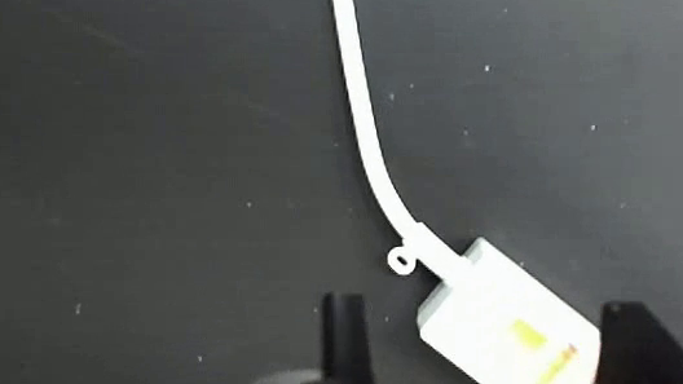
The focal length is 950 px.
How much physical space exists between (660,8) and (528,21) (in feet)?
0.192

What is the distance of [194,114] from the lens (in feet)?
1.486

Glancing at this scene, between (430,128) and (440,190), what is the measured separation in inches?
1.18

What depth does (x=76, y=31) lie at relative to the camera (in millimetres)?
448

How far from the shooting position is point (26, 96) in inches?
17.89

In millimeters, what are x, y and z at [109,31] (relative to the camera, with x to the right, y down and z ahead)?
(-109, -75, 448)

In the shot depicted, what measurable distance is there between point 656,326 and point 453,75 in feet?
0.988

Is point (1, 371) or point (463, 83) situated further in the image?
point (1, 371)

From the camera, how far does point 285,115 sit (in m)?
0.452

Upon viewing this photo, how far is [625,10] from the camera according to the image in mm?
438

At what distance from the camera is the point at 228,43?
447 millimetres

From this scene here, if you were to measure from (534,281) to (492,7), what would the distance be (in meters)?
0.126

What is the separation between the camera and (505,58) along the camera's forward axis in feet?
1.455

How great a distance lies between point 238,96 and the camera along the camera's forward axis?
451 millimetres

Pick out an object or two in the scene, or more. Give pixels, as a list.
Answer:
- white cable [353, 42]

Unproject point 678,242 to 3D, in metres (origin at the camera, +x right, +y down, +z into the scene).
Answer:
(0.159, 0.024, 0.454)
